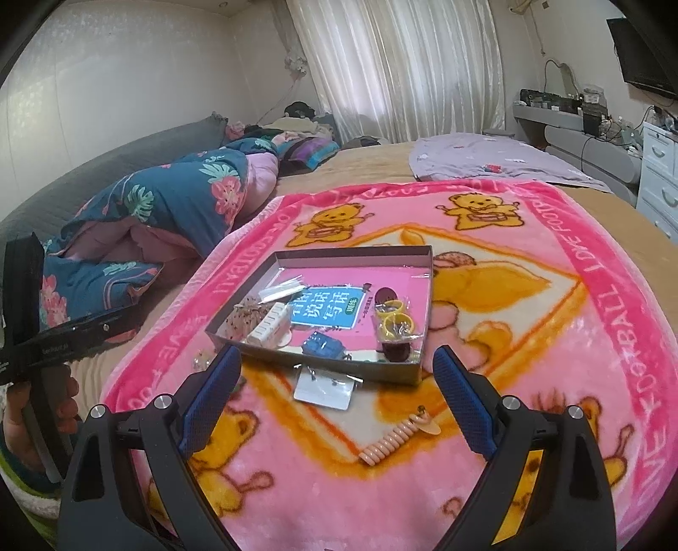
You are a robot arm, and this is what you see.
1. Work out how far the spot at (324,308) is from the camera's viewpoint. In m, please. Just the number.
0.38
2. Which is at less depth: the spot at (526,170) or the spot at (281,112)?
spot at (526,170)
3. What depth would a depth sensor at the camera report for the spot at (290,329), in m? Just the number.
0.37
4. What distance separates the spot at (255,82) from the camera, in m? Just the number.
2.23
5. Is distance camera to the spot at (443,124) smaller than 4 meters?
yes
